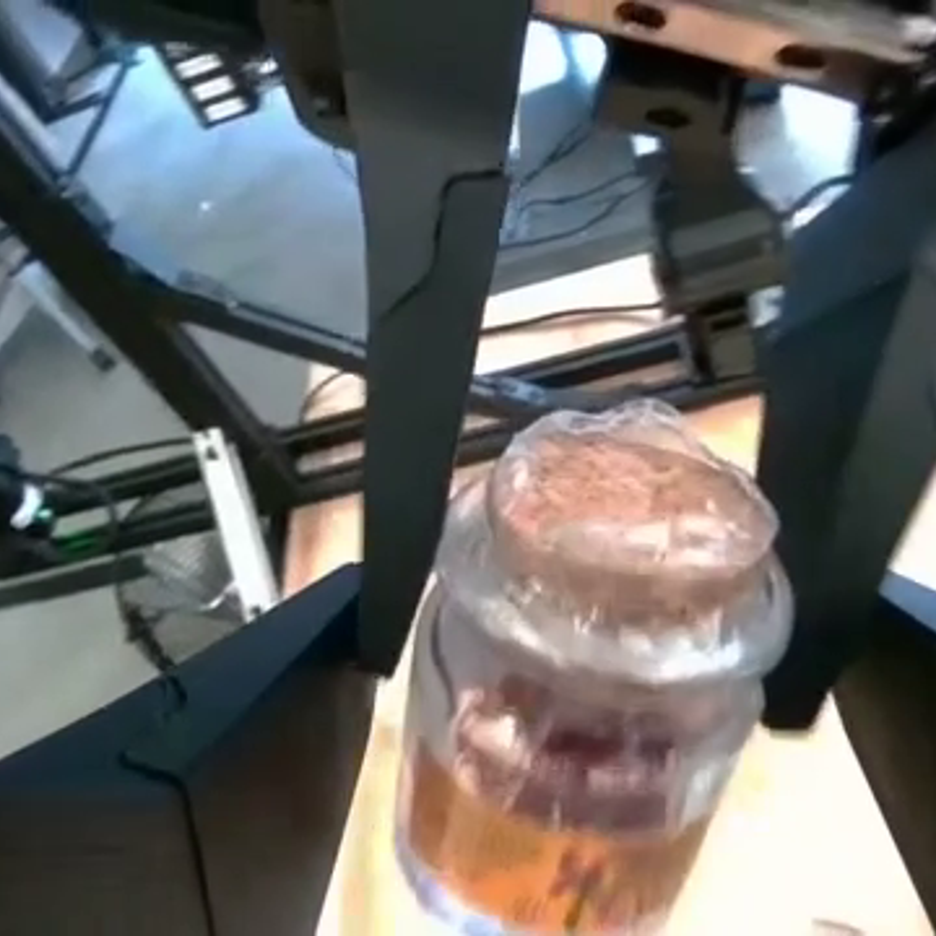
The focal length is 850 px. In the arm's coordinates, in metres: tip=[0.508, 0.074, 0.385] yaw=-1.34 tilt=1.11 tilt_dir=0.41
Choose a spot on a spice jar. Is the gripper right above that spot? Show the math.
Spice jar: at (601, 638)
Going straight down, the gripper lands at: (617, 606)
Gap right in the picture ≈ 0.004 m
Gap up in the picture ≈ -0.021 m
Picture right, in the arm's axes = (cos(yaw), sin(yaw)) = (cos(-1.34), sin(-1.34)) = (0.229, -0.973)
Picture up, in the arm's axes = (-sin(yaw), cos(yaw)) = (0.973, 0.229)
Move = gap right × picture right + gap up × picture up = 0.004 × (0.229, -0.973) + (-0.021) × (0.973, 0.229) = (-0.020, -0.009) m
Target = tip + move = (0.508, 0.074) + (-0.020, -0.009) = (0.488, 0.065) m
Length of the move = √((-0.020)² + (-0.009)²) = 0.022 m
Lined up (within 0.02 m)? 0.022 ≥ 0.02, so no
